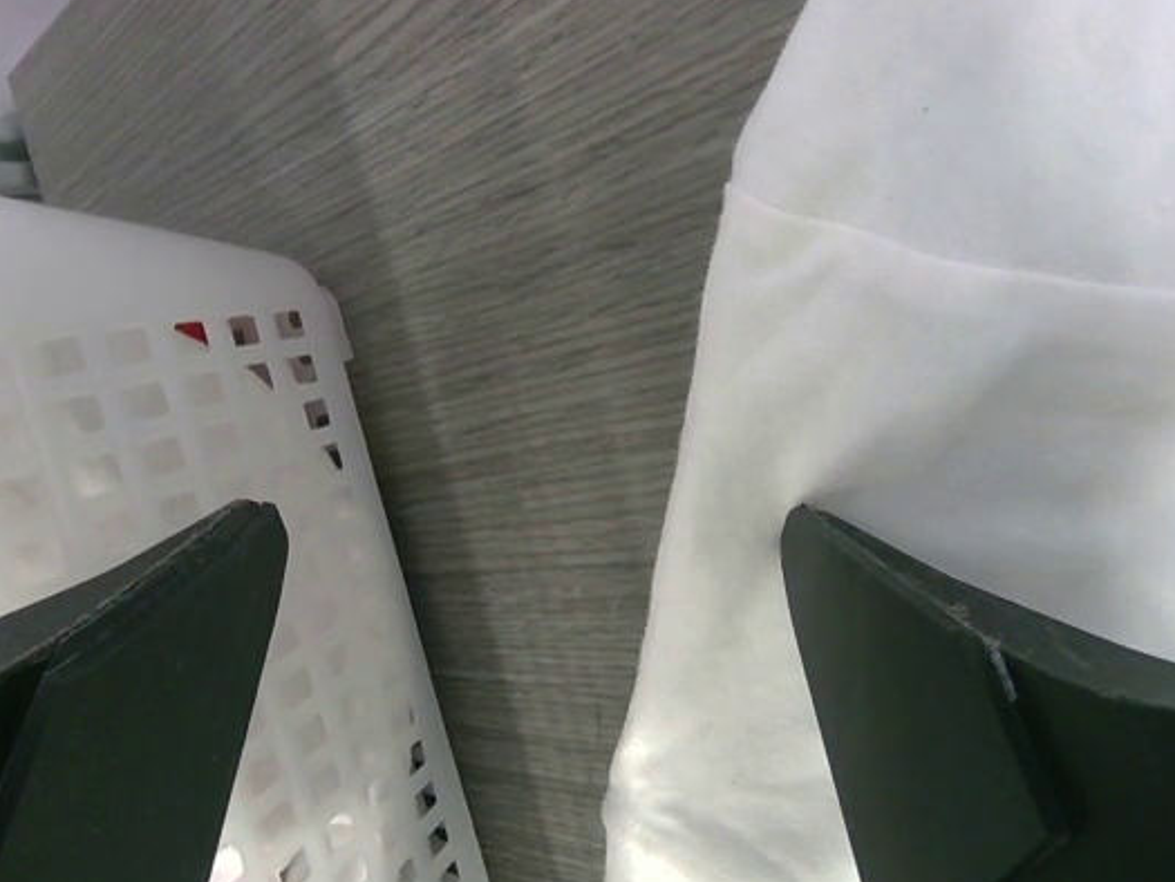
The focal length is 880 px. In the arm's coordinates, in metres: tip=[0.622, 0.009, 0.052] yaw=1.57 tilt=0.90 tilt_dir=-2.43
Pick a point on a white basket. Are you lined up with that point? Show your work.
White basket: pixel (63, 383)
Going straight down, the gripper lands at: (640, 478)
Offset right in the picture: about -0.061 m
Offset up in the picture: about 0.024 m
Picture right, in the arm's axes = (cos(yaw), sin(yaw)) = (cos(1.57), sin(1.57)) = (0.001, 1.000)
Picture up, in the arm's axes = (-sin(yaw), cos(yaw)) = (-1.000, 0.001)
Move = offset right * picture right + offset up * picture up = -0.061 * (0.001, 1.000) + 0.024 * (-1.000, 0.001) = (-0.024, -0.061) m
New position = tip + move = (0.622, 0.009) + (-0.024, -0.061) = (0.598, -0.052) m
Distance to move = sqrt((-0.024)^2 + (-0.061)^2) = 0.066 m
Lined up (within 0.02 m)? 0.066 >= 0.02, so no
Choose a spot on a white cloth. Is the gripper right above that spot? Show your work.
White cloth: pixel (983, 343)
Going straight down, the gripper lands at: (640, 478)
Offset right in the picture: about 0.062 m
Offset up in the picture: about 0.035 m
Picture right, in the arm's axes = (cos(yaw), sin(yaw)) = (cos(1.57), sin(1.57)) = (0.001, 1.000)
Picture up, in the arm's axes = (-sin(yaw), cos(yaw)) = (-1.000, 0.001)
Move = offset right * picture right + offset up * picture up = 0.062 * (0.001, 1.000) + 0.035 * (-1.000, 0.001) = (-0.035, 0.062) m
New position = tip + move = (0.622, 0.009) + (-0.035, 0.062) = (0.587, 0.071) m
Distance to move = sqrt((-0.035)^2 + 0.062^2) = 0.071 m
Lined up (within 0.02 m)? 0.071 >= 0.02, so no
